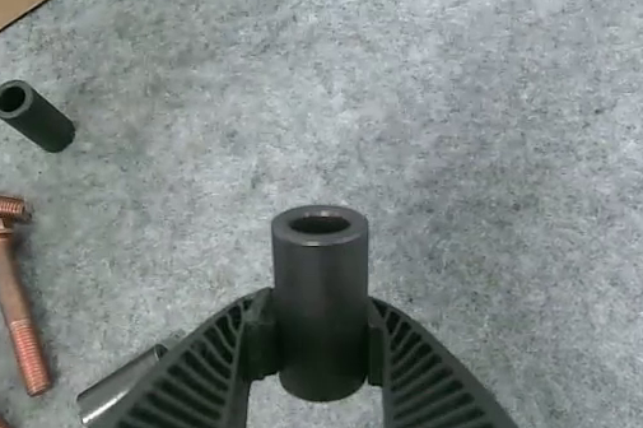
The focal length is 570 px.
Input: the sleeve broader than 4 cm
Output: no
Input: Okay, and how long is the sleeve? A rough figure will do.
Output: 4 cm
